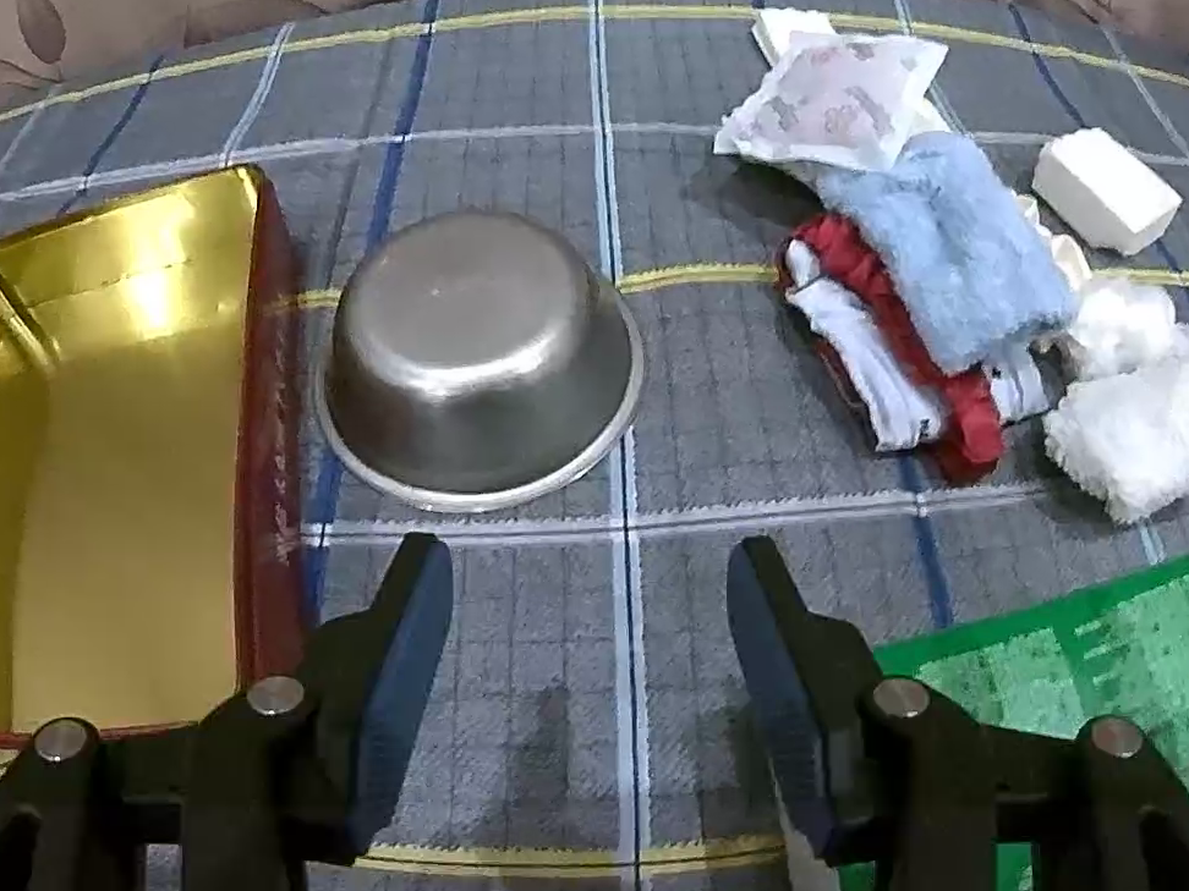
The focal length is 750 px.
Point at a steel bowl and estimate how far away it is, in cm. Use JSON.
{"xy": [480, 374], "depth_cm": 23.9}
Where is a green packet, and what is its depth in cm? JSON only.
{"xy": [1139, 645], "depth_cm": 14.4}
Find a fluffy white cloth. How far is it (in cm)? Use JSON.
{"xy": [1146, 435], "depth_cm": 21.2}
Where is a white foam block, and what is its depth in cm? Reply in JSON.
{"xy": [1105, 192], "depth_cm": 31.1}
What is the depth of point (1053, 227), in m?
0.335
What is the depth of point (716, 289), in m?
0.307
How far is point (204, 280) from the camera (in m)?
0.315
